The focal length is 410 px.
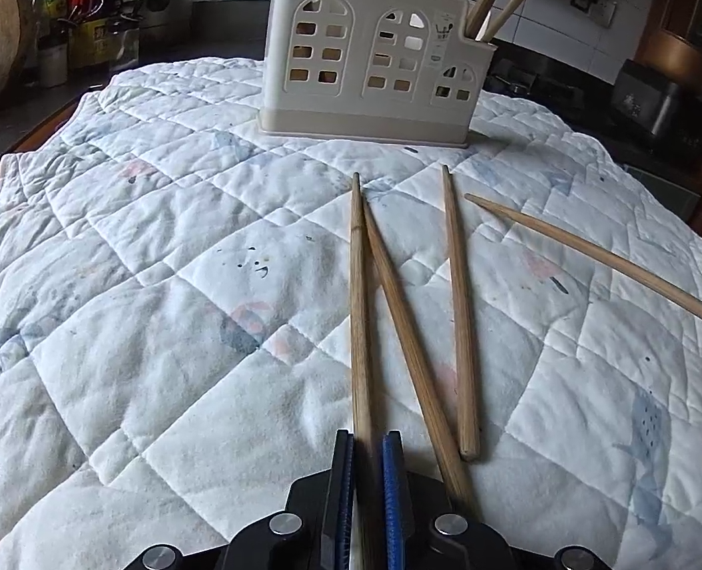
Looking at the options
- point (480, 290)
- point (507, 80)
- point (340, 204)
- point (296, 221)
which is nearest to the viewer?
point (480, 290)

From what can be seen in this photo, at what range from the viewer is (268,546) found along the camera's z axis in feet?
0.219

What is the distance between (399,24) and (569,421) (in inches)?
11.82

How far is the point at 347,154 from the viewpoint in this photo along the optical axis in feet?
1.009

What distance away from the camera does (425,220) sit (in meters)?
0.244

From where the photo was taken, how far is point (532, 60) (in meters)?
1.136

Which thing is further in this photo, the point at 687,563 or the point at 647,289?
the point at 647,289

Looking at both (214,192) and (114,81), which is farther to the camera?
(114,81)

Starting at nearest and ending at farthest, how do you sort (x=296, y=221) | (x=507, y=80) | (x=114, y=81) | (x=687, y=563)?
(x=687, y=563), (x=296, y=221), (x=114, y=81), (x=507, y=80)

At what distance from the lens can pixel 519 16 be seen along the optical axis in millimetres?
1044

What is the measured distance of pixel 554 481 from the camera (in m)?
0.123

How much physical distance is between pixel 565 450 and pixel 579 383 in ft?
0.130

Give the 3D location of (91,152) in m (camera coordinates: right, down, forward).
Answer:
(-0.215, -0.118, 0.281)

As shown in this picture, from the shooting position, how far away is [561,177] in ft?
1.250

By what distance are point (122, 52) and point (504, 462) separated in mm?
909

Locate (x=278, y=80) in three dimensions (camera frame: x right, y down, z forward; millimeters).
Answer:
(-59, -165, 296)

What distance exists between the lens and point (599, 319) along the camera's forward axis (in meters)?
0.203

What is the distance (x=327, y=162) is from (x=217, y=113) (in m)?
0.151

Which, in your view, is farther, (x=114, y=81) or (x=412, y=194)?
(x=114, y=81)

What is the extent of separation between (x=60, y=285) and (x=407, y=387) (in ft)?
0.551

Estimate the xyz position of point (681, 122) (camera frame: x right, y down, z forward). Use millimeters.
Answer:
(922, -512, 824)

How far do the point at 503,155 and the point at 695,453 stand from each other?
33.2 cm

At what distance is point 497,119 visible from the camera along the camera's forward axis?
512 millimetres
